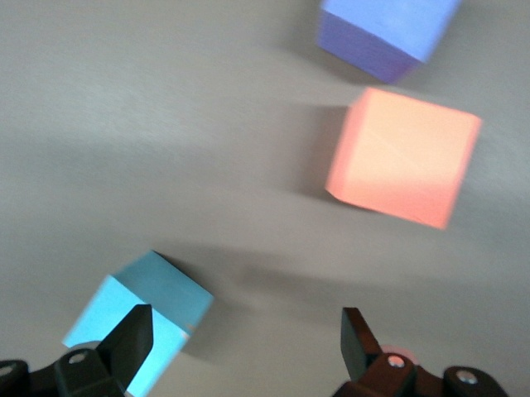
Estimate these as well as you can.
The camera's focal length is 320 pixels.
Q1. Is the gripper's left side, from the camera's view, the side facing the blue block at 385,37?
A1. No

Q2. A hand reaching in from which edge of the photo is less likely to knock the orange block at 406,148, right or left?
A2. Left

